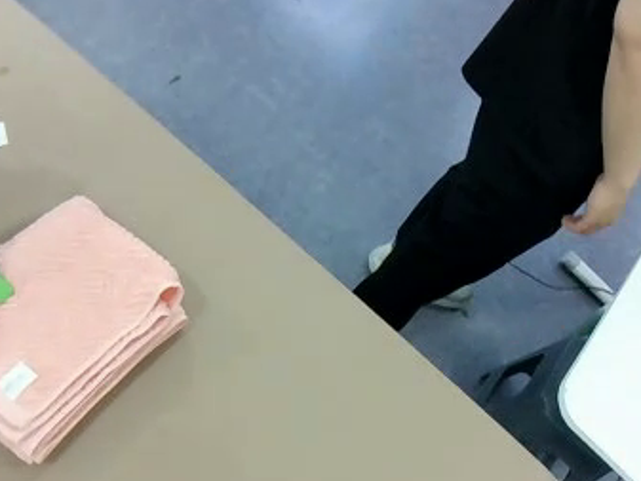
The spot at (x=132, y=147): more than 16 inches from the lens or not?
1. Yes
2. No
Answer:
1
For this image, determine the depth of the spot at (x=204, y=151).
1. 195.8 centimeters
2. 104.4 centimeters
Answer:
1
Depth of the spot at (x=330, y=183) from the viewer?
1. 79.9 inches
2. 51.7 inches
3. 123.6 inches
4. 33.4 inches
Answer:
1
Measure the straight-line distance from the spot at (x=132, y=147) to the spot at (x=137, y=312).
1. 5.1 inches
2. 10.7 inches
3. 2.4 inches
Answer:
2
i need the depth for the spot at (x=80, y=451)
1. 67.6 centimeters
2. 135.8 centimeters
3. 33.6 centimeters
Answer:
1
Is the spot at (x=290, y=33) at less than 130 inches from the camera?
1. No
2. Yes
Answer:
2
